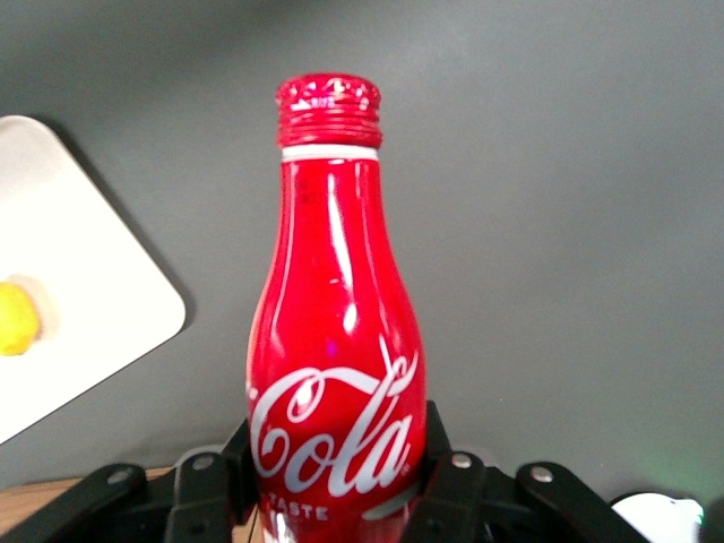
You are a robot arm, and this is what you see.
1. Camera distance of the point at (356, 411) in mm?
102
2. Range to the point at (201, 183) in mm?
460
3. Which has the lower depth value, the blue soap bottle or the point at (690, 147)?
can't see any blue soap bottle
